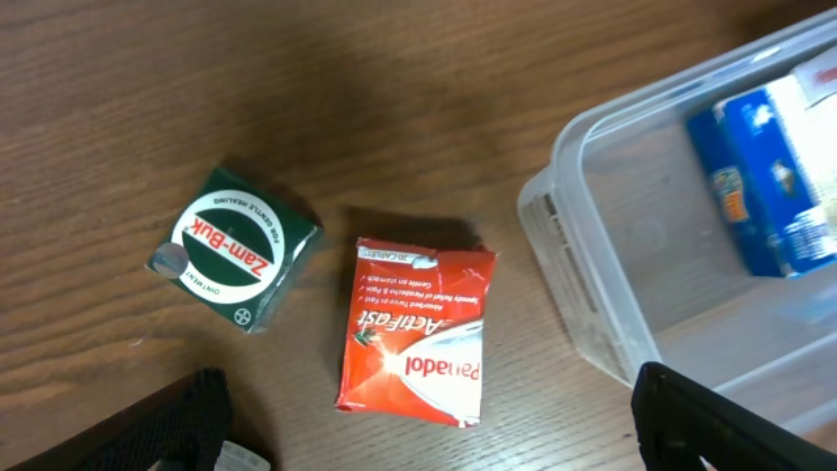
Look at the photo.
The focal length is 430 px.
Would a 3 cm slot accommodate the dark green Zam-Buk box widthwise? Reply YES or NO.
NO.
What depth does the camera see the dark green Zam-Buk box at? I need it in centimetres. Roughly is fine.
21
